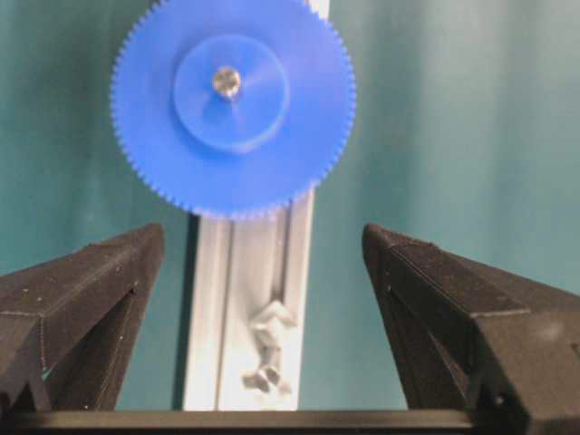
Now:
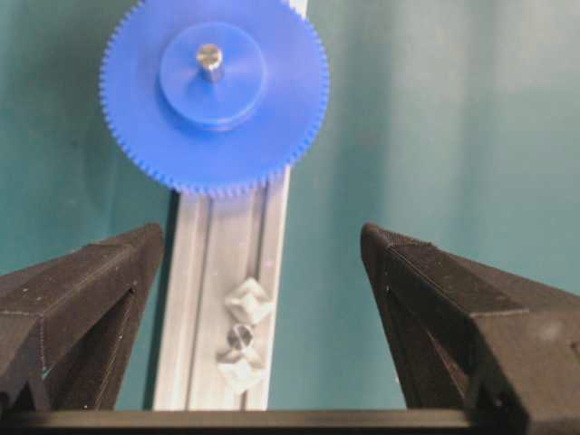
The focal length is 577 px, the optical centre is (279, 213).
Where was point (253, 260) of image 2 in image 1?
[278, 281]
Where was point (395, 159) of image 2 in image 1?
[424, 165]
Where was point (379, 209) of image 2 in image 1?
[407, 219]
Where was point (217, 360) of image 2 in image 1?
[244, 384]
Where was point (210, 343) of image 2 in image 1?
[236, 365]
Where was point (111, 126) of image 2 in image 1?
[125, 150]
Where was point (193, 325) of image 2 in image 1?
[219, 348]
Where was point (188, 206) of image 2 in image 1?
[209, 226]
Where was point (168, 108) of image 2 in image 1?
[184, 129]
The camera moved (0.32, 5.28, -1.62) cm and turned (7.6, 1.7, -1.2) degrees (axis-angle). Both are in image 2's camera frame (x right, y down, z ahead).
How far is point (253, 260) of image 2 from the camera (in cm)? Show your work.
Same point in image 1: (278, 281)
Lens distortion: small
With the camera's turn undone = (278, 281) rotated by (-7.6, -1.7, 1.2) degrees = (258, 360)
Disparity in y = 360 - 260 = 100 px
Pixels from centre = 360 - 213 = 147 px
Depth = (focal length * move down - pixels from centre * move ahead) / disparity = (577 * 5.28 - 147 * (-1.62)) / 100 = (3046.56 - (-238.14)) / 100 = 3284.7 / 100 = 32.8 cm
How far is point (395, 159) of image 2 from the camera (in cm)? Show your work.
Same point in image 1: (424, 165)
Lens distortion: small
With the camera's turn undone = (424, 165) rotated by (-7.6, -1.7, 1.2) degrees = (406, 245)
Disparity in y = 245 - 159 = 86 px
Pixels from centre = 245 - 213 = 32 px
Depth = (focal length * move down - pixels from centre * move ahead) / disparity = (577 * 5.28 - 32 * (-1.62)) / 86 = (3046.56 - (-51.84)) / 86 = 3098.4 / 86 = 36.0 cm
